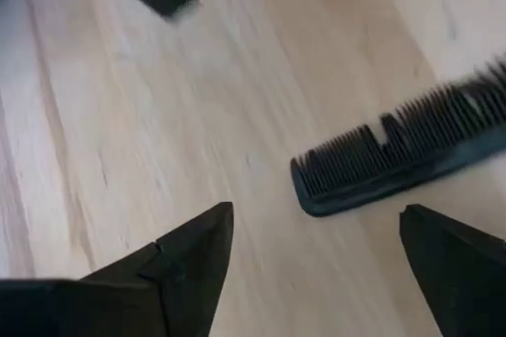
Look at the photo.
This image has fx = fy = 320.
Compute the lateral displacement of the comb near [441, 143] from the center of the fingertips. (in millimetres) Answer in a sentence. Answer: Laterally, the comb near [441, 143] lies away from the gripper tips by 45 mm right.
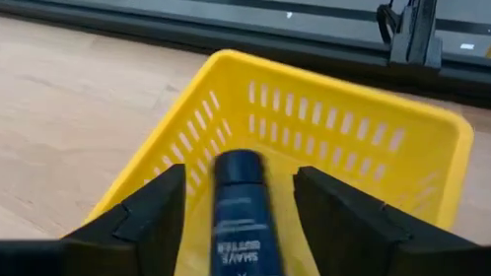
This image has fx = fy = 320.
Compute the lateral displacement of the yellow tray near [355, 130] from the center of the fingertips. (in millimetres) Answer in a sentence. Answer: Laterally, the yellow tray near [355, 130] lies away from the gripper tips by 57 mm right.
